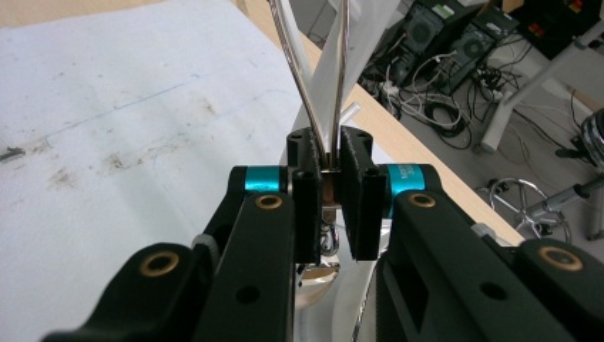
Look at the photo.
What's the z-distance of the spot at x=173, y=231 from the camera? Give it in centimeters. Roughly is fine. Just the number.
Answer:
24
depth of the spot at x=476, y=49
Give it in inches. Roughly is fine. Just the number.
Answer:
53
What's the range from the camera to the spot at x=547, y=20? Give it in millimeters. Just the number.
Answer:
2095
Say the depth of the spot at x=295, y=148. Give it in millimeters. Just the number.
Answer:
117
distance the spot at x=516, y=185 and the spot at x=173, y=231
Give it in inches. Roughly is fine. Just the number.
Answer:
55
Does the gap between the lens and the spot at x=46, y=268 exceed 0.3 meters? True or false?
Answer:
false
